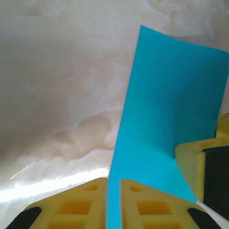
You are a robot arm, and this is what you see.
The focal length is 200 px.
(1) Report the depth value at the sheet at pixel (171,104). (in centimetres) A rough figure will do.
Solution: 16 centimetres from the camera.
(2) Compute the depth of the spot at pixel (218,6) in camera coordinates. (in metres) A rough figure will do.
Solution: That's 0.17 metres.
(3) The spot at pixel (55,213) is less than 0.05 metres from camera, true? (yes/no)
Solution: no
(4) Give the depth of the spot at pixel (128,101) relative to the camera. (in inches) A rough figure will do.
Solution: Roughly 6 inches from the viewpoint.
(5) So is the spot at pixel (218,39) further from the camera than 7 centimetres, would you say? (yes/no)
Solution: yes
